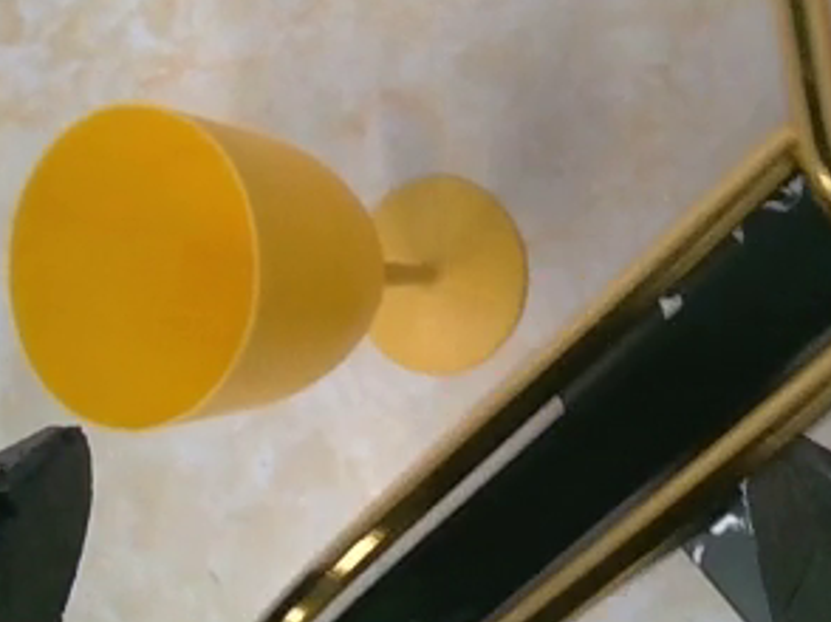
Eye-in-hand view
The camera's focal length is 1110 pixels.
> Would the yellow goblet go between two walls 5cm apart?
No
